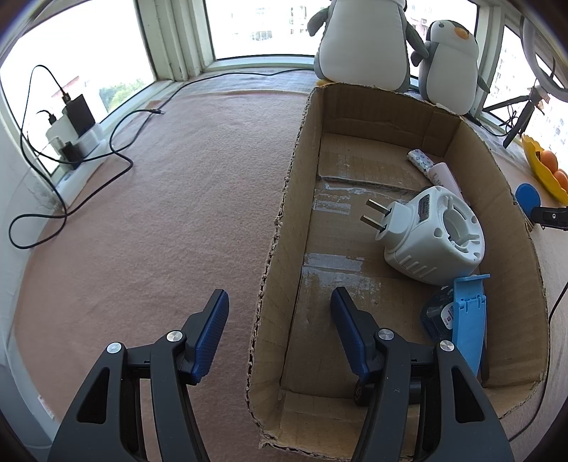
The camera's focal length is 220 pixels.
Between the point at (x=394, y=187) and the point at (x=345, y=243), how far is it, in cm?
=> About 7.7 centimetres.
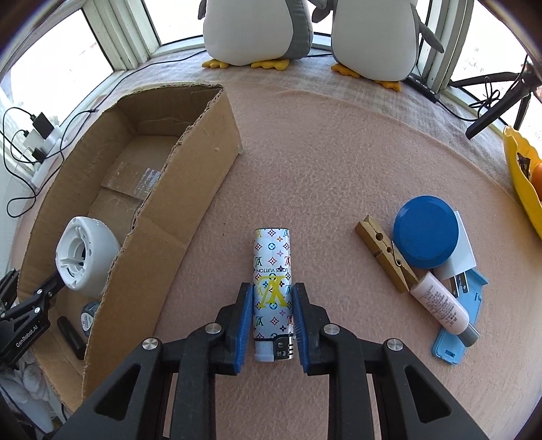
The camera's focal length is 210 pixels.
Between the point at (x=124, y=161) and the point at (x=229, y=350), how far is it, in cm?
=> About 22.8 centimetres.
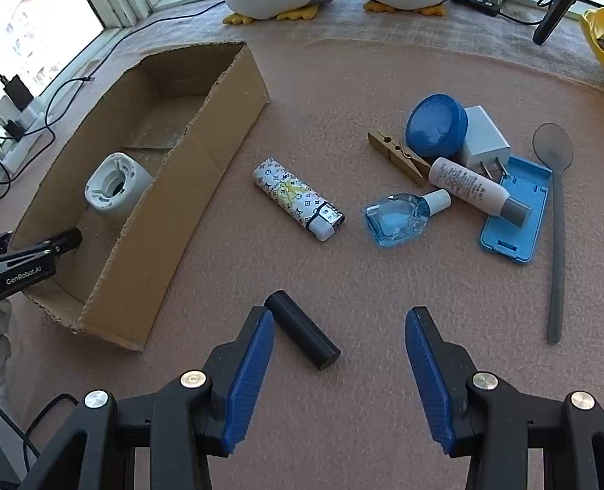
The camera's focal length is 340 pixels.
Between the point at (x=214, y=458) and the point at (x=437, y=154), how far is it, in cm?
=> About 24.3 centimetres.
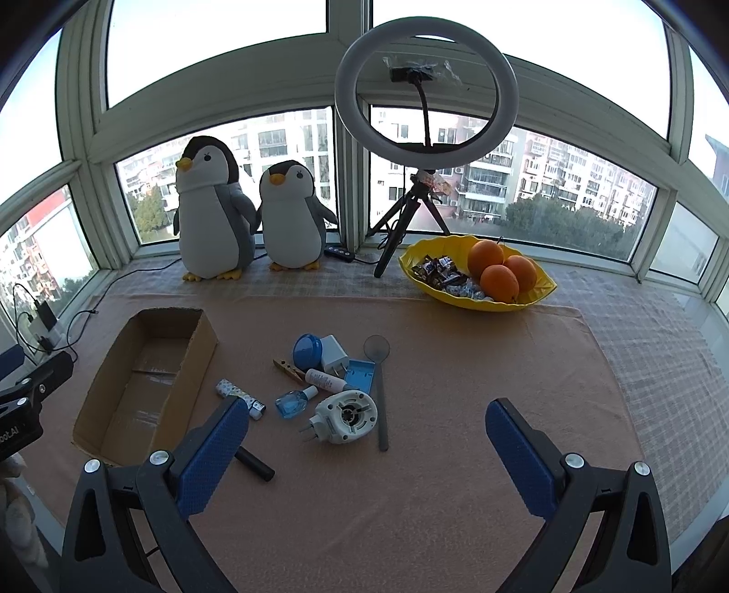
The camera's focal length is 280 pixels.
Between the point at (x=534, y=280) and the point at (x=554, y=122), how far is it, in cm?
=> About 32.7 centimetres.
